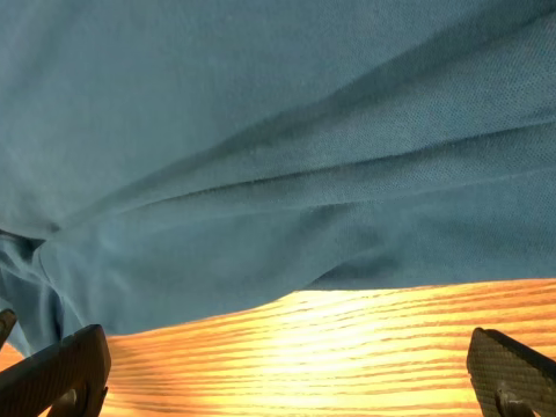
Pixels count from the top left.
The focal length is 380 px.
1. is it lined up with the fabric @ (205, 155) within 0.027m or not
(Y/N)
N
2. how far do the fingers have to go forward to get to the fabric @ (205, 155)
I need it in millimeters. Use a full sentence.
To be level with the fabric @ (205, 155), the gripper must still advance 166mm.
